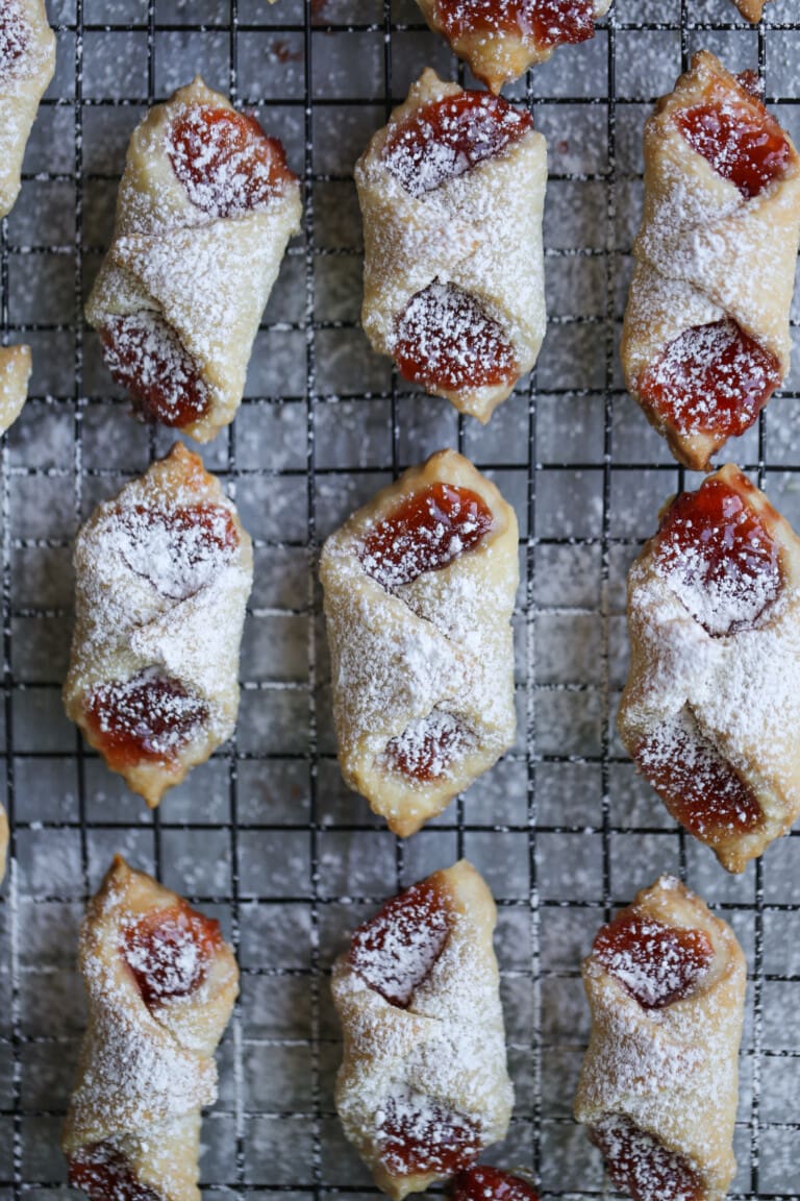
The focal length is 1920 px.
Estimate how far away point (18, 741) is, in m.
0.37
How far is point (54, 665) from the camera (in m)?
0.37
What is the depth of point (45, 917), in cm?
36.8
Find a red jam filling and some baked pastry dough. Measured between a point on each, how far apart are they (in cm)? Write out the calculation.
Red jam filling: pixel (719, 556), depth ≈ 33.9 cm
Baked pastry dough: pixel (421, 638), depth ≈ 33.7 cm
Offset across the image ≈ 5.4 cm
Depth offset = 33.9 − 33.7 = 0.2 cm
Total distance = √(offset across the image² + depth offset²) = √(5.4² + 0.2²) = 5.4 cm
